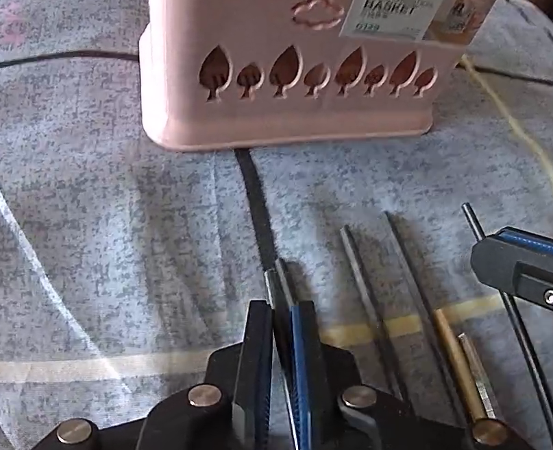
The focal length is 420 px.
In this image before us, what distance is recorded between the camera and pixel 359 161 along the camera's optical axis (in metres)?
0.183

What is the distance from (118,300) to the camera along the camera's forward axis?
0.131m

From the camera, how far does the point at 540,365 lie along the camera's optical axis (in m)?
0.144

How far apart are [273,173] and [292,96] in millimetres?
33

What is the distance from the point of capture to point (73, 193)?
0.481ft

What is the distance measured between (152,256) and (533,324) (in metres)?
0.157

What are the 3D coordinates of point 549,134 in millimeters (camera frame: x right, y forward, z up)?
(179, 230, 58)

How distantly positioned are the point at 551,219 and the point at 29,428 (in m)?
0.245

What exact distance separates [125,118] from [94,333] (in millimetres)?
96

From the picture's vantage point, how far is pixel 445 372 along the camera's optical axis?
138mm

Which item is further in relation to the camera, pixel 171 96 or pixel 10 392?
pixel 171 96

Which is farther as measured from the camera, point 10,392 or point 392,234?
point 392,234

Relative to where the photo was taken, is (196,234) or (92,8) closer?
(196,234)

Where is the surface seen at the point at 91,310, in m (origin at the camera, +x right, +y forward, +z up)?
(-0.061, 0.127, -0.028)

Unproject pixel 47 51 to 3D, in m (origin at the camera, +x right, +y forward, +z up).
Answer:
(-0.122, 0.186, 0.090)

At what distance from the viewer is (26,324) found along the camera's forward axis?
0.390 feet

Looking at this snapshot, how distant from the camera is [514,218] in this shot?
0.184 metres

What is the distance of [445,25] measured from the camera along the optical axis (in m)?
0.150

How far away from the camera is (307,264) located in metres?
0.152

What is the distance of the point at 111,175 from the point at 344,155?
99 millimetres

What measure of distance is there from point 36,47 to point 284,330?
0.192 metres

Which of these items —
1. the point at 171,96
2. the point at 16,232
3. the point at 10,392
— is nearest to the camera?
the point at 10,392

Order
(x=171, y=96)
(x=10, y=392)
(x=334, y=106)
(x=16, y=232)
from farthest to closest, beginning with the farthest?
(x=334, y=106)
(x=171, y=96)
(x=16, y=232)
(x=10, y=392)
